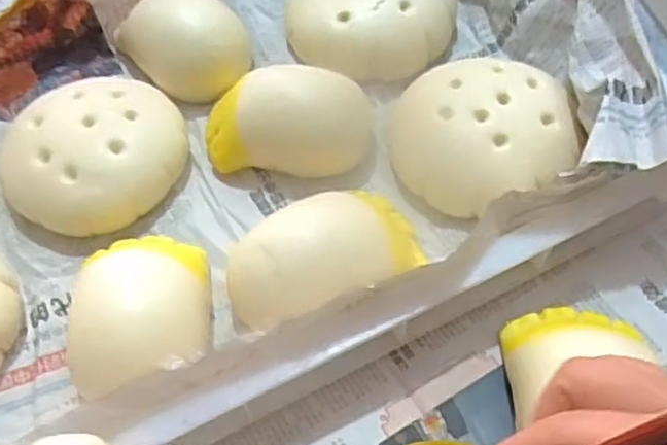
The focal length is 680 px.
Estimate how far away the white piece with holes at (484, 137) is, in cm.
45.5
